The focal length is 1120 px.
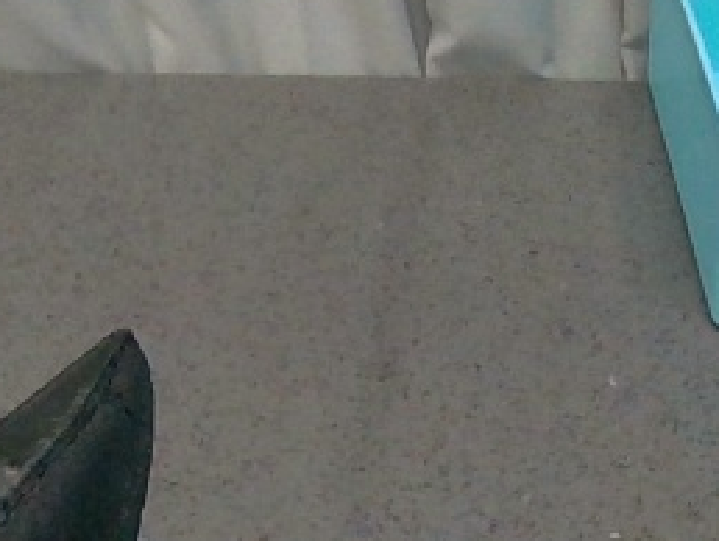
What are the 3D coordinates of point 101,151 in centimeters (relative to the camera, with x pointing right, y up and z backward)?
(-13.5, 6.4, -60.8)

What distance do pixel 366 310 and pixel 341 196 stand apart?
0.286ft

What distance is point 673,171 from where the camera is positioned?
55.4 centimetres

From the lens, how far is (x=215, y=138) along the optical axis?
613 mm

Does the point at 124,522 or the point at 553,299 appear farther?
the point at 553,299

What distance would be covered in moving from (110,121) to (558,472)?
1.110 feet

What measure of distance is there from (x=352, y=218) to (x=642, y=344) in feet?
0.518

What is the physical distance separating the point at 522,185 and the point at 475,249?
5.9 cm

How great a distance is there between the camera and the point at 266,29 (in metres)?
0.652

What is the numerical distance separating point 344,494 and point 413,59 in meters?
0.304

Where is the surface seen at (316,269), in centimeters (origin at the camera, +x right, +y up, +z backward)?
(-1.9, 0.1, -52.5)

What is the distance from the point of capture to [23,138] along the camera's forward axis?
621 millimetres

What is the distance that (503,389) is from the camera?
0.458 metres

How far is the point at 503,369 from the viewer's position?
18.35 inches

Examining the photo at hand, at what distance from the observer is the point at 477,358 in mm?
473

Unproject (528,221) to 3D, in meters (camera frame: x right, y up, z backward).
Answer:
(0.083, 0.024, -0.543)

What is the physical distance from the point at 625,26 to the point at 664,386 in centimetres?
26.1

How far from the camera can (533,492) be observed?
1.370ft

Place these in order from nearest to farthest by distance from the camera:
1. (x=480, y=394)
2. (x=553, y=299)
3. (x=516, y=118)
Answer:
1. (x=480, y=394)
2. (x=553, y=299)
3. (x=516, y=118)

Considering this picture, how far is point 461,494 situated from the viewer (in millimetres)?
419

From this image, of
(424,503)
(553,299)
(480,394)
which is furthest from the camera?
(553,299)

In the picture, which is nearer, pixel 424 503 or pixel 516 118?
pixel 424 503

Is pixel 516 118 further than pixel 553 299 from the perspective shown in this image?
Yes
